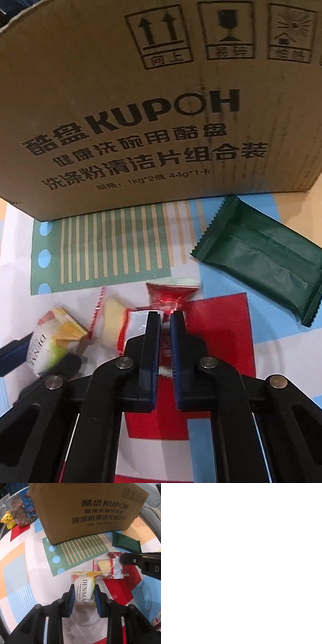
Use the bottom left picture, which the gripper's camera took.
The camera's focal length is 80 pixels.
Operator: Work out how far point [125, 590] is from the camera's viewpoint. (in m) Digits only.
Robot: 0.137
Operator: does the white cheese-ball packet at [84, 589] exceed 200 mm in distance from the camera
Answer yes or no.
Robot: no
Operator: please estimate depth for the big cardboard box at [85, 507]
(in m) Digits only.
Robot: 0.099
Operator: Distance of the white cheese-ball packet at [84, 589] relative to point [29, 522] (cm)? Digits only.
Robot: 27.3
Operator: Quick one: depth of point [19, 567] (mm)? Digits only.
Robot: 148
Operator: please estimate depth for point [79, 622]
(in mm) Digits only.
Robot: 114
